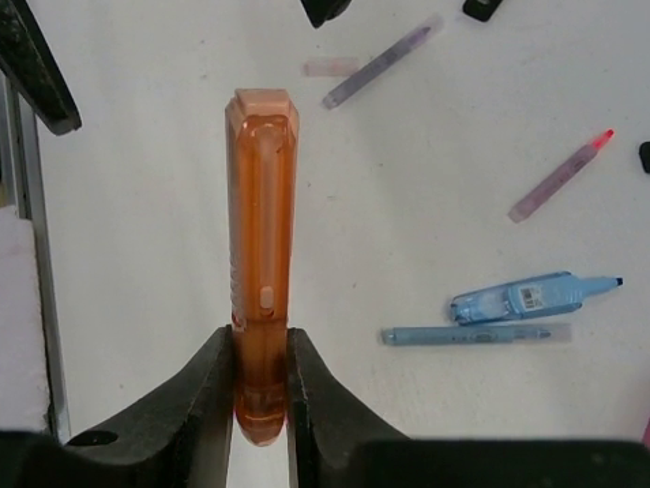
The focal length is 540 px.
What depth would a depth sensor at the camera report for the spot at pixel (409,107) (millimeters)?
about 418 mm
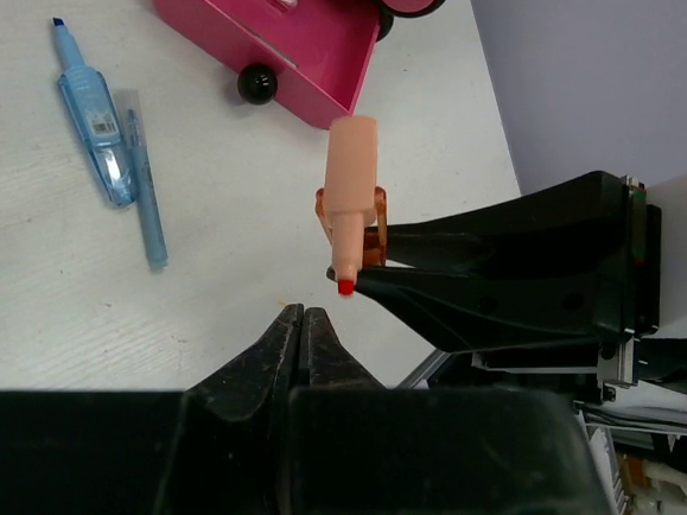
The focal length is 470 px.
What depth would a depth sensor at the camera report for the spot at pixel (479,146) (millimeters)?
about 628 mm
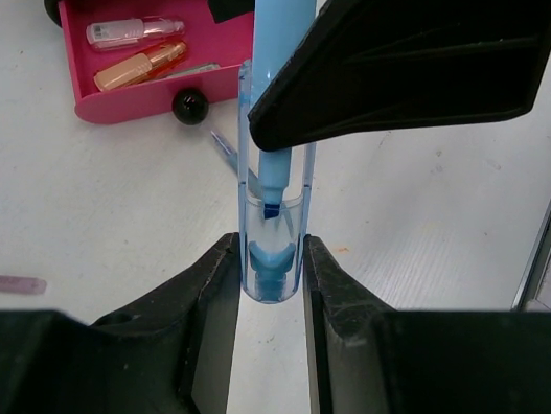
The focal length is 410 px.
What depth would a depth sensor at the camera report for the spot at pixel (276,257) (millimeters)?
about 140 mm
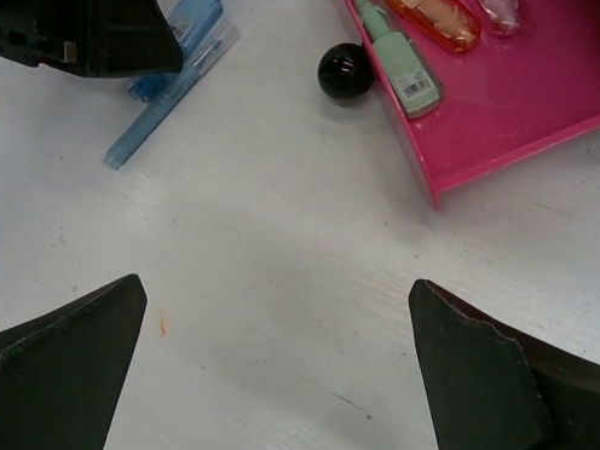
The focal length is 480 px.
What depth would a depth sensor at the camera report for the spot at pixel (45,188) (millimeters)?
about 306 mm
